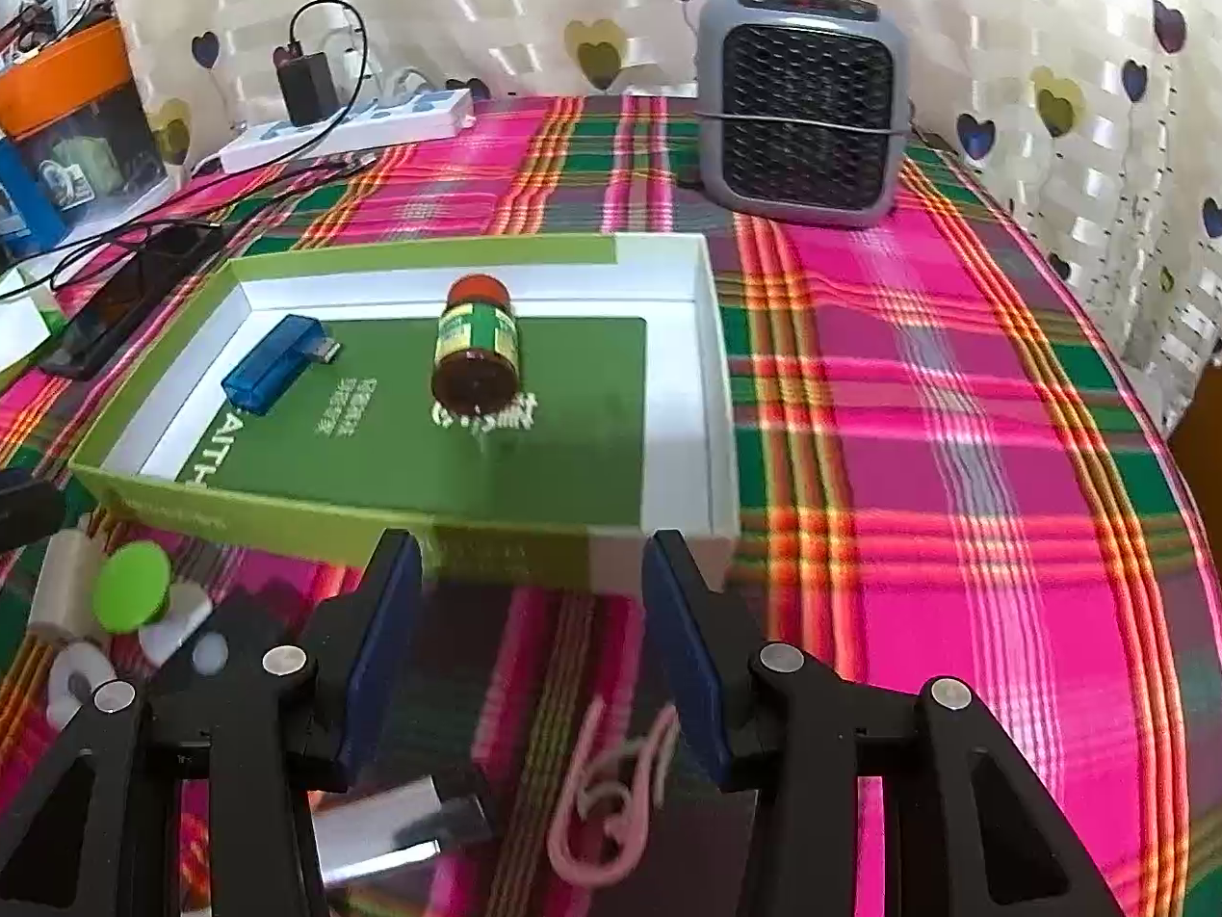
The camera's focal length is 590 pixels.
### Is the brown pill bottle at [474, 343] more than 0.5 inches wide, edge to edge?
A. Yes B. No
A

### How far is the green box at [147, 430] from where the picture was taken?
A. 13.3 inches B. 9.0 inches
B

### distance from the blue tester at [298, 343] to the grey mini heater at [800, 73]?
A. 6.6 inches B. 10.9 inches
B

